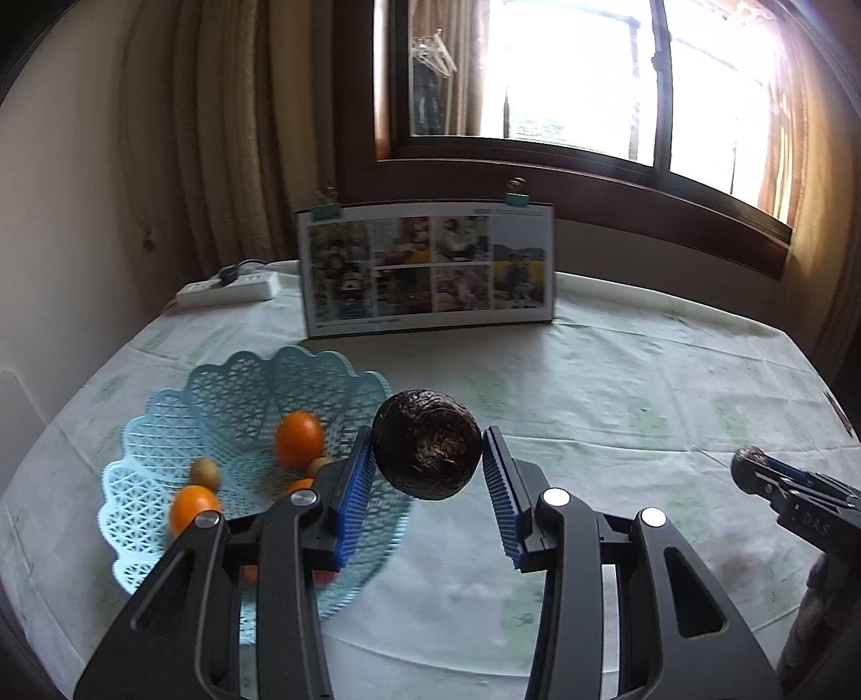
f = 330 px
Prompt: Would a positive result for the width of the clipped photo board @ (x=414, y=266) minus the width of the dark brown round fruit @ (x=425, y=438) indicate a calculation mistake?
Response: no

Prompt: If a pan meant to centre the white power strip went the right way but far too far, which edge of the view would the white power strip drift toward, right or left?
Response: right

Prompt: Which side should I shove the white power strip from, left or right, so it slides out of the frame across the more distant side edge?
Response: left

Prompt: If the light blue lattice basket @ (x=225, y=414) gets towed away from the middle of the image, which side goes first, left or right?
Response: left

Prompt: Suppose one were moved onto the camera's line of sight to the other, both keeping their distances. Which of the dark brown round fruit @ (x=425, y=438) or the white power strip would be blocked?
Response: the white power strip

